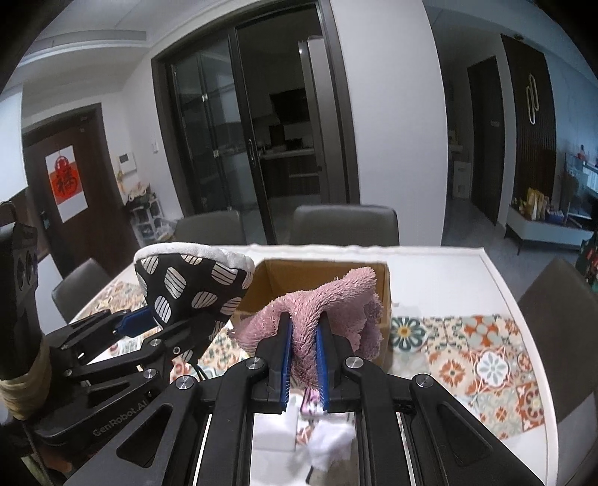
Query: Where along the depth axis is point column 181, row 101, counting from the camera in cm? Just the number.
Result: 141
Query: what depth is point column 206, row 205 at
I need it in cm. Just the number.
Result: 193
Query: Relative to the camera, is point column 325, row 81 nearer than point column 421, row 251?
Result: No
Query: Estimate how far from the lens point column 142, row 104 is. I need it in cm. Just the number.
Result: 136
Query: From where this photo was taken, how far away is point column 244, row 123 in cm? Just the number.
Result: 141
